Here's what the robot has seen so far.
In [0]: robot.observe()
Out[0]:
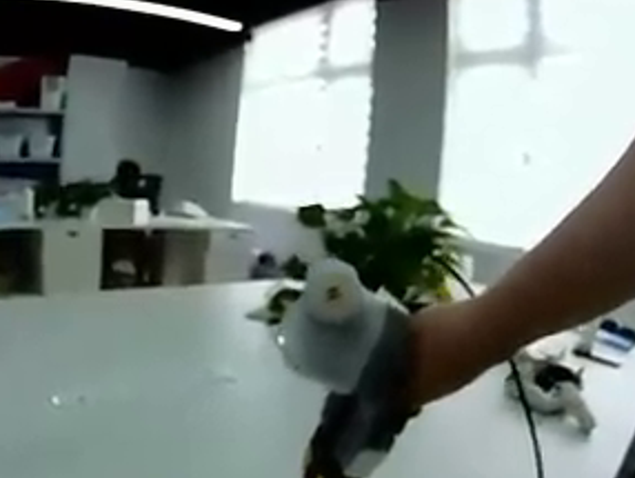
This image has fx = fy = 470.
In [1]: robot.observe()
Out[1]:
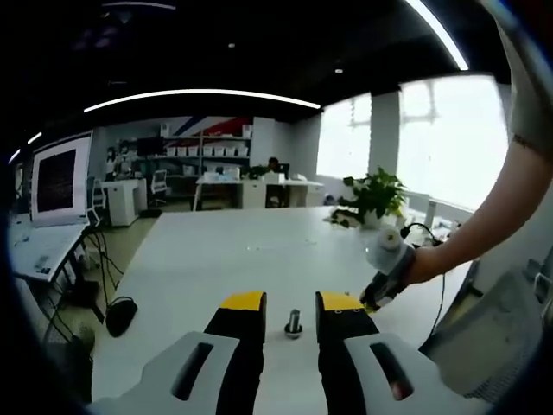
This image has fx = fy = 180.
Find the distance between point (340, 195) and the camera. ~3.88 metres.
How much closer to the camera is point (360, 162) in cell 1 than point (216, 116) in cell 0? 1.72 metres.
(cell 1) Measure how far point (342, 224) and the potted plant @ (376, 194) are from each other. ~0.27 metres.
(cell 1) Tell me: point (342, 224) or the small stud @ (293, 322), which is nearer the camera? The small stud @ (293, 322).
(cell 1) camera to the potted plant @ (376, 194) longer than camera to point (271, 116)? No.
